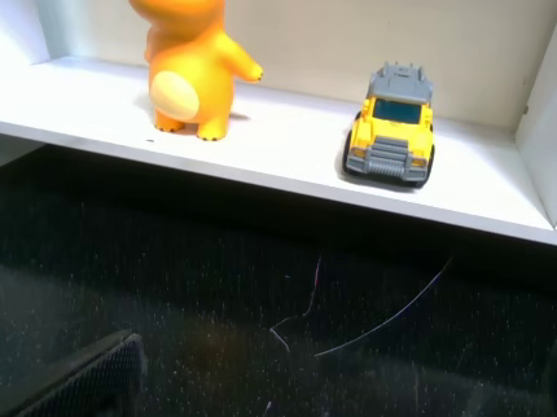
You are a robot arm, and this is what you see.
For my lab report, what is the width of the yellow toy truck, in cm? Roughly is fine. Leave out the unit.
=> 5
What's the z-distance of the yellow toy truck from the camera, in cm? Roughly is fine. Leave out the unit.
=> 28
